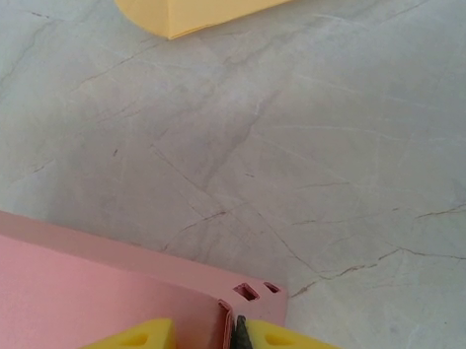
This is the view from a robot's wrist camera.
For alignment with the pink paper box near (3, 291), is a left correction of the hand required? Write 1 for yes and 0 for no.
1
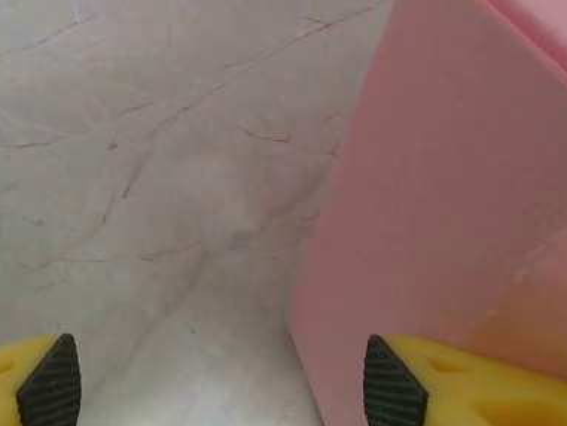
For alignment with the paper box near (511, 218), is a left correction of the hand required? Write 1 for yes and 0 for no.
0
